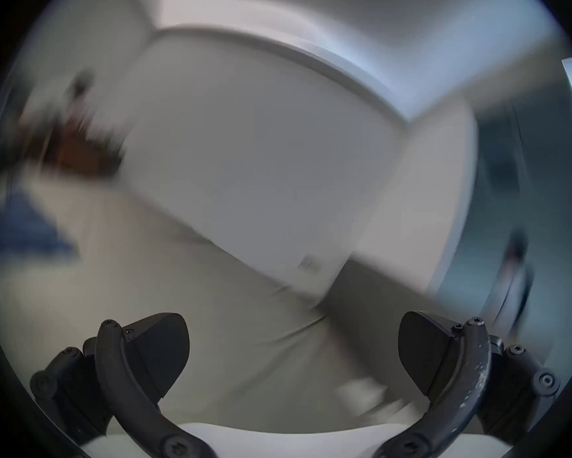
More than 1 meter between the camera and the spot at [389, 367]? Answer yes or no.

no

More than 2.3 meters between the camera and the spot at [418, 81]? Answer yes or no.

no

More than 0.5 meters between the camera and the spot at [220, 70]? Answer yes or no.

yes

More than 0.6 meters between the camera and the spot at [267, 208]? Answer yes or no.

yes

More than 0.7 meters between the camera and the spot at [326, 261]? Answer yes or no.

yes

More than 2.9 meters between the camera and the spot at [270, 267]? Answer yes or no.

no

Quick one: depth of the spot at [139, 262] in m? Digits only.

0.56

